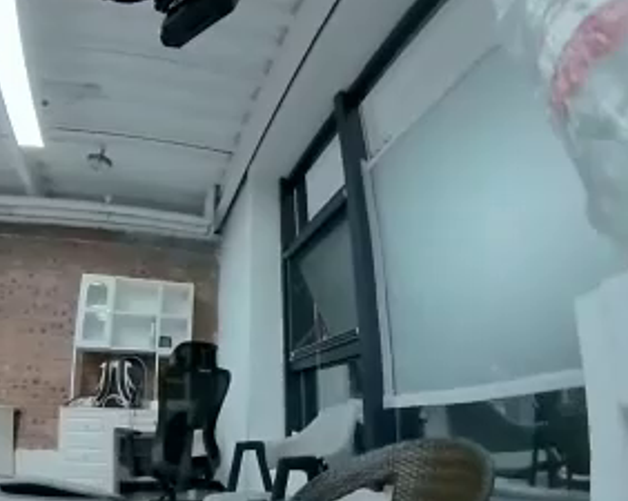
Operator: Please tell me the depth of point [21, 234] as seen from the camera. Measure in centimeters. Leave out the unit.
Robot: 260.8
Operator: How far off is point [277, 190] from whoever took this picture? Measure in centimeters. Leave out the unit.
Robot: 276.1
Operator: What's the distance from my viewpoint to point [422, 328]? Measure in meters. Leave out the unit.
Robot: 1.288
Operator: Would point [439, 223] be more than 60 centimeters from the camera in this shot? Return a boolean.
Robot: True
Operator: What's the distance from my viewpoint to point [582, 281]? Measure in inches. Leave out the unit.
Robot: 31.3
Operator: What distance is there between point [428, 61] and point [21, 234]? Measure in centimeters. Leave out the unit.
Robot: 353.3
